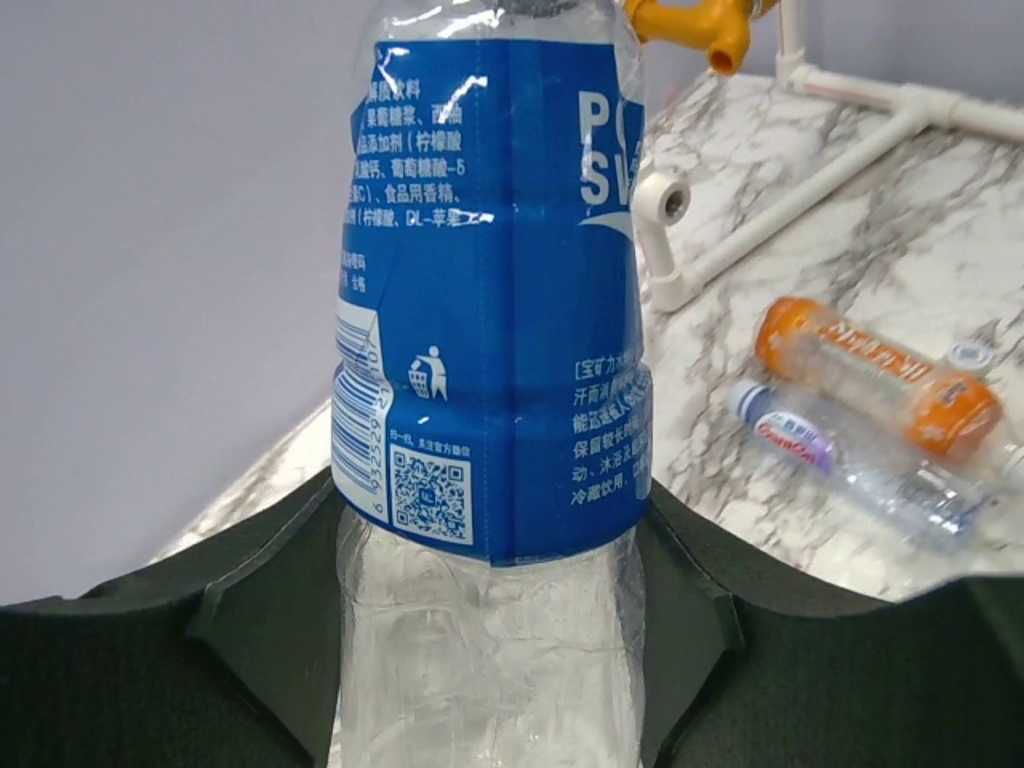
gripper aperture needed for the bottle at [933, 504]? Tell me briefly.
It measures about 5.4 cm.

what depth is the orange fitting at [712, 24] at
Tell me briefly.
That's 35.7 cm.

